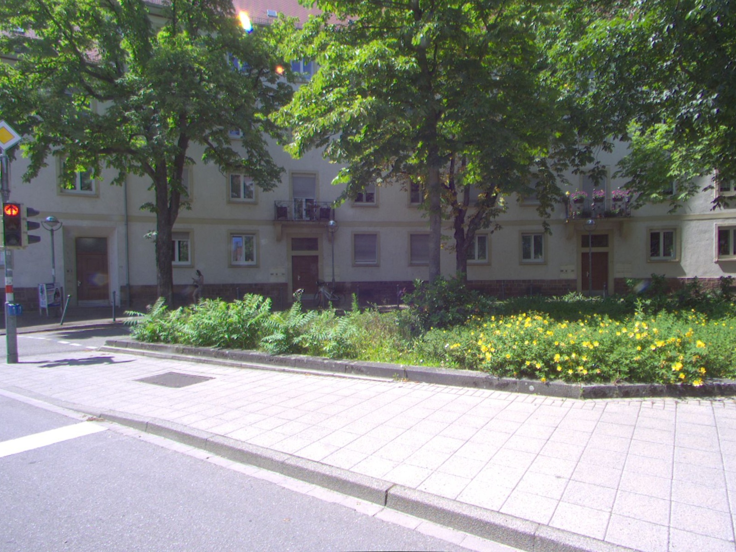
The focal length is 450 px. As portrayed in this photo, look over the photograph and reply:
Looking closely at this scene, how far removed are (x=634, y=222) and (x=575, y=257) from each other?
3.29m

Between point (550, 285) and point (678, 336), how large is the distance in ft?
64.4

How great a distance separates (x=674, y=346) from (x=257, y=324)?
6712 mm

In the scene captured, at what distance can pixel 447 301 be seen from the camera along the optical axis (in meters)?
7.70

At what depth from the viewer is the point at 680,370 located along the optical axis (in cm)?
453

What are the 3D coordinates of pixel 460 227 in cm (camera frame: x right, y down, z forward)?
(427, -218, 2066)

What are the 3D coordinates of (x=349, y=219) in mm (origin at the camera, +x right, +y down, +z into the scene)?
(-953, -2867, 23956)

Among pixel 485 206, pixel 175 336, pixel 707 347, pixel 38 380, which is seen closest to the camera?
pixel 707 347

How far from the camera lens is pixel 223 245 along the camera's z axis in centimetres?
2267

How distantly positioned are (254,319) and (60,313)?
47.7 feet

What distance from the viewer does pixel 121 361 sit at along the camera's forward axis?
885 cm

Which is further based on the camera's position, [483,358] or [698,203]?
[698,203]

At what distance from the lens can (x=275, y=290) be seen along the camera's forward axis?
76.3 feet

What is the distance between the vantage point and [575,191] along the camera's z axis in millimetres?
23282

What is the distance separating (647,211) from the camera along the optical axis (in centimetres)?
2229

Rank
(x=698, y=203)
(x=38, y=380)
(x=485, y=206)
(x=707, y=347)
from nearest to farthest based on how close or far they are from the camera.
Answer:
(x=707, y=347)
(x=38, y=380)
(x=485, y=206)
(x=698, y=203)

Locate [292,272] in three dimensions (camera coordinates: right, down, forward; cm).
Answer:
(-385, -17, 2359)

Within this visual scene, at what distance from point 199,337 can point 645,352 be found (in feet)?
24.8

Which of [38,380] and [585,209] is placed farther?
[585,209]

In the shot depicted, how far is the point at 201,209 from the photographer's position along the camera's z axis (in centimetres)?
2234

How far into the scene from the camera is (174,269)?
858 inches

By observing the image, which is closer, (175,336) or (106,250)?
(175,336)

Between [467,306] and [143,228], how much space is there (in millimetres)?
18456
